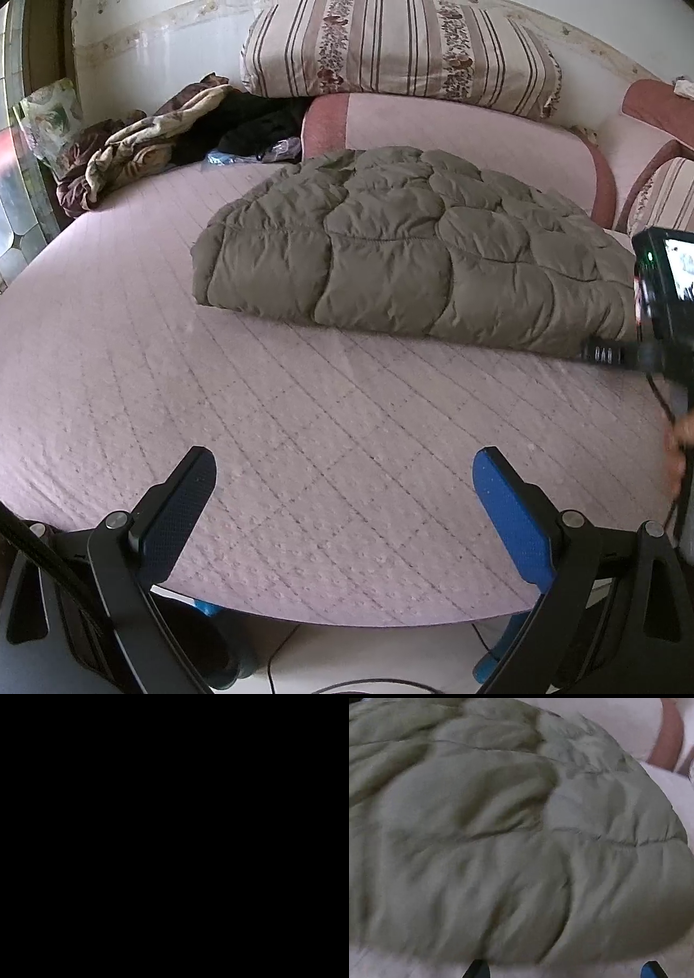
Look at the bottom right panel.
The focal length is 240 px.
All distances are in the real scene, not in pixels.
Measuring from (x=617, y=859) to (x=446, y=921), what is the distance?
92 millimetres

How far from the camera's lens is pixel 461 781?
0.14m

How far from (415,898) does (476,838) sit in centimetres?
4.0

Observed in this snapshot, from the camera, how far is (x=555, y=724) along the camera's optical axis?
0.29 metres

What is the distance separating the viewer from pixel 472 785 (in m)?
0.14

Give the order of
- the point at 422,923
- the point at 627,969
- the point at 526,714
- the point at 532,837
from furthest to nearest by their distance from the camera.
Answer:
the point at 526,714
the point at 627,969
the point at 532,837
the point at 422,923

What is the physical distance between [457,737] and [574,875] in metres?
0.15

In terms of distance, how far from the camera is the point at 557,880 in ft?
0.37

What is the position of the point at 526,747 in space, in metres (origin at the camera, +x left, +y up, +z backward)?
(-0.001, 0.080, -0.205)

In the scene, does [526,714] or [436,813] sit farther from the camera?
[526,714]

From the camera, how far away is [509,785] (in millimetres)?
144

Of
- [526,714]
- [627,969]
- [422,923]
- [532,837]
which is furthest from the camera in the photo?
[526,714]

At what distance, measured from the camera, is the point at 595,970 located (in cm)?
15.1

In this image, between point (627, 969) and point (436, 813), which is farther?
point (627, 969)

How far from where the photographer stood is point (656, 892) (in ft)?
0.39

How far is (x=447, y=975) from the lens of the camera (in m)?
0.14

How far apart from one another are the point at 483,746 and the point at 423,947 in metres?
0.14

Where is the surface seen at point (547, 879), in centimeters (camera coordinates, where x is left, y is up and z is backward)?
(-1.2, -2.0, -11.3)

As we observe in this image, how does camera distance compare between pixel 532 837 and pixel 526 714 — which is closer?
pixel 532 837

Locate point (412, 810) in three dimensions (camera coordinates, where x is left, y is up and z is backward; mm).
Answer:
(57, 17, -119)

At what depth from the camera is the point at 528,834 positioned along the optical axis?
0.413 ft

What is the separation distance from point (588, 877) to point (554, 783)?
0.249ft

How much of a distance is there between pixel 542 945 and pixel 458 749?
145 millimetres
